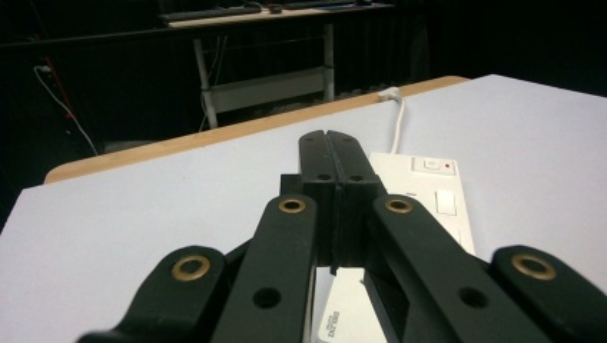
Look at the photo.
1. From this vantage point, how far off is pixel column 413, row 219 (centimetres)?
7.2cm
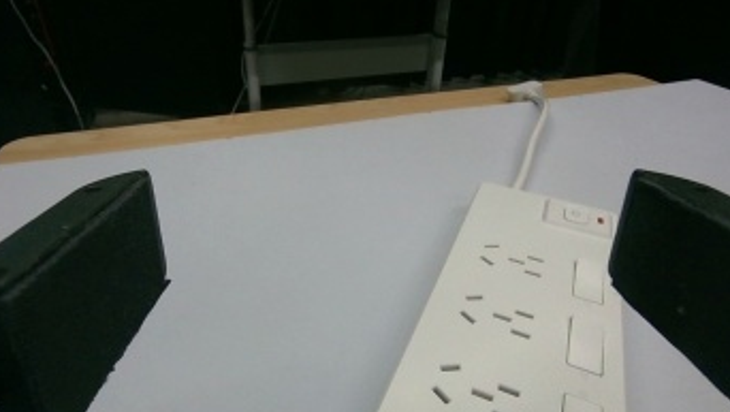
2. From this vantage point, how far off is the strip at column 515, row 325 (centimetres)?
21.0cm
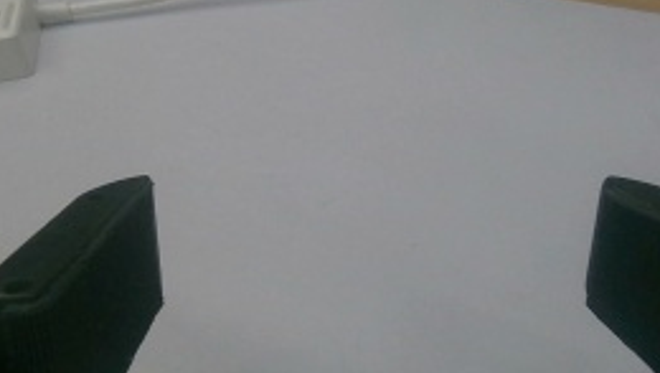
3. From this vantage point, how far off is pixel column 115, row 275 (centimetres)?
7.7cm
